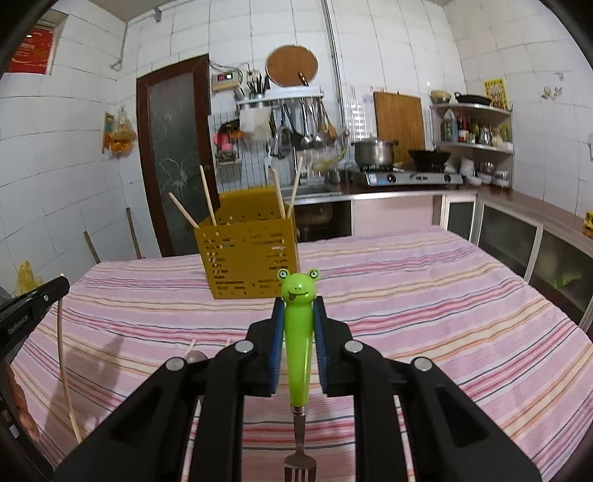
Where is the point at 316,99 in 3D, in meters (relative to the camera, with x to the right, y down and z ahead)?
(0.130, -0.984, 1.345)

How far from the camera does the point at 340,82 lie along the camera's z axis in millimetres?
1334

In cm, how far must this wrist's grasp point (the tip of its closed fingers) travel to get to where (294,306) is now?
1.7

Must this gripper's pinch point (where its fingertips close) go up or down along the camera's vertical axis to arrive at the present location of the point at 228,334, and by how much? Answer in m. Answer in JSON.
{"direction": "down", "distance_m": 0.086}

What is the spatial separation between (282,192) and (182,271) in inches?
35.74

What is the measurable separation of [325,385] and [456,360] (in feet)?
0.725

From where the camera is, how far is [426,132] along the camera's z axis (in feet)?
4.928

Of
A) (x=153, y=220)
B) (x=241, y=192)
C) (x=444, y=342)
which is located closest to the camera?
(x=444, y=342)

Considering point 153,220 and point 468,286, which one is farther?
point 153,220

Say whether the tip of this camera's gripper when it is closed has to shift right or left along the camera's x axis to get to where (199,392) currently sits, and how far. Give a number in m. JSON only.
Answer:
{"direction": "left", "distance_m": 0.034}

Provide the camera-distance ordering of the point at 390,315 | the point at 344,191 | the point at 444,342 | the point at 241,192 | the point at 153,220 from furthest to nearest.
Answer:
the point at 153,220
the point at 344,191
the point at 241,192
the point at 390,315
the point at 444,342

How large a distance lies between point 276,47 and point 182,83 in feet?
2.463

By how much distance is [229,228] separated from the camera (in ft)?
1.050

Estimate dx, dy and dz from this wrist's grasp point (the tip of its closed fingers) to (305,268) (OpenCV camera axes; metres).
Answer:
(0.014, 0.011, 0.300)

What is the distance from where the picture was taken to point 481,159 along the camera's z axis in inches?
54.72

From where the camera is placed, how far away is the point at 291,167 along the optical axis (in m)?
1.512

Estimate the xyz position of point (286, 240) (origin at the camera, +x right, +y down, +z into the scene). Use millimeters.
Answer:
(-15, -5, 325)

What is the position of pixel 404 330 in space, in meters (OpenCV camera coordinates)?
(0.134, 0.109, 0.250)

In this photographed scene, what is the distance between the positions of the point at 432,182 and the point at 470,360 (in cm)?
124.1

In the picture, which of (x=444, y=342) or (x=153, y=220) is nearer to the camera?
(x=444, y=342)

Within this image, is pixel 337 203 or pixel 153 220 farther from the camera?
pixel 153 220

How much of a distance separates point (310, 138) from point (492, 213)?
127.6 centimetres

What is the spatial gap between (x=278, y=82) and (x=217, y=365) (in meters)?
1.707

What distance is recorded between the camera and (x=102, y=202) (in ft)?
4.014

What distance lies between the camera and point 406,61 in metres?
1.267

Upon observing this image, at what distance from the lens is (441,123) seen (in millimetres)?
1449

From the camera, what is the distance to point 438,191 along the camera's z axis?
1.096 meters
